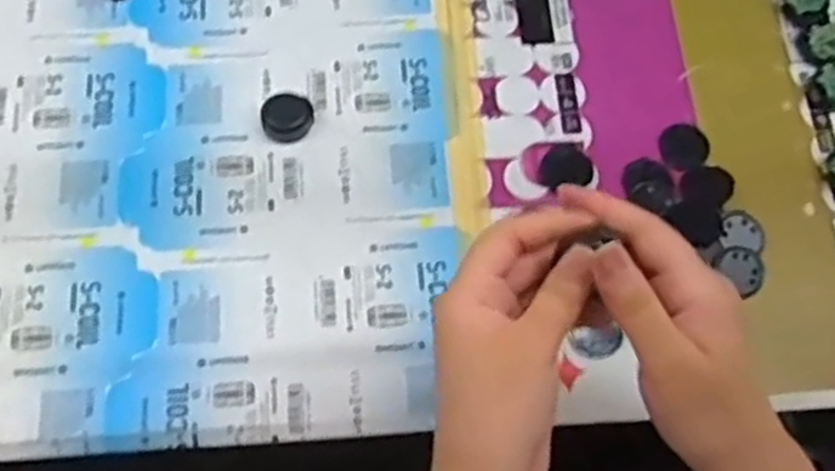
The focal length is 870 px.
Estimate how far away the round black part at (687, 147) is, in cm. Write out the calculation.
Edge pixels: (658, 146), (709, 146)
Physical size ≈ 3.1 cm
Apparent size = 709 - 658 = 51 px
Distance = focal length * physical size / apparent size = 870 * 3.1 / 51 = 52.9 cm
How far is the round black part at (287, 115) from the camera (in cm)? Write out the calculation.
Edge pixels: (260, 118), (314, 118)
Physical size ≈ 3.2 cm
Apparent size = 314 - 260 = 54 px
Distance = focal length * physical size / apparent size = 870 * 3.2 / 54 = 51.6 cm
